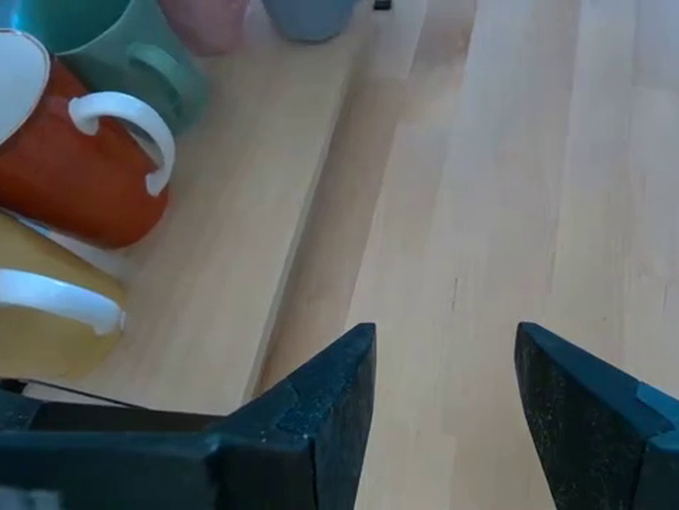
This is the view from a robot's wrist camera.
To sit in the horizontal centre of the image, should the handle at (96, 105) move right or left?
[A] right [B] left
A
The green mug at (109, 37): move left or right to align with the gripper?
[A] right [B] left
A
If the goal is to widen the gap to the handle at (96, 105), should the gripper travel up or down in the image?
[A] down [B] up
A
